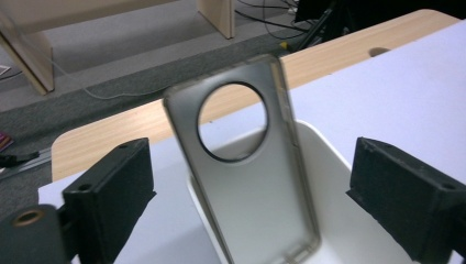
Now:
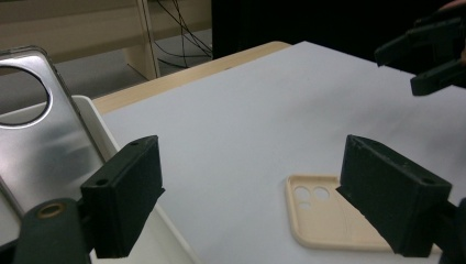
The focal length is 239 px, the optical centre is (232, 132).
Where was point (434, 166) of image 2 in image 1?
out of view
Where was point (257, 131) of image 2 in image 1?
[460, 162]
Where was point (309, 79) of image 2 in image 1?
out of view
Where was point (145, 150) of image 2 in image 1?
on the gripper
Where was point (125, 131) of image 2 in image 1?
hidden
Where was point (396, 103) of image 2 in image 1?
out of view
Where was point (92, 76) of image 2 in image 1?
[165, 23]
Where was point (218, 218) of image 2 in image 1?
out of view
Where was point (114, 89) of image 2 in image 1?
[186, 40]
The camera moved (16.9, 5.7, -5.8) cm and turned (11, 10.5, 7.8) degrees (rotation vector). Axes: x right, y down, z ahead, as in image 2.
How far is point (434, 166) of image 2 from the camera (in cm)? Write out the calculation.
Same point in image 1: out of view, so can't triangulate
Estimated depth ≈ 30.1 cm
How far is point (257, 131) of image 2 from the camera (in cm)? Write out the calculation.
Same point in image 1: (460, 162)
Lens distortion: small
Corrected for the turn = (460, 162) rotated by (-11, -10.5, -7.8) degrees = (398, 177)
Shift in x = 398 − 257 = 141 px
Pixels from centre = 398 − 232 = 166 px
Depth = (focal length × move right − pixels from centre × move ahead) / shift = (239 × 16.9 − 166 × (-5.8)) / 141 = (4039.1 − (-962.8)) / 141 = 5001.9 / 141 = 35.5 cm
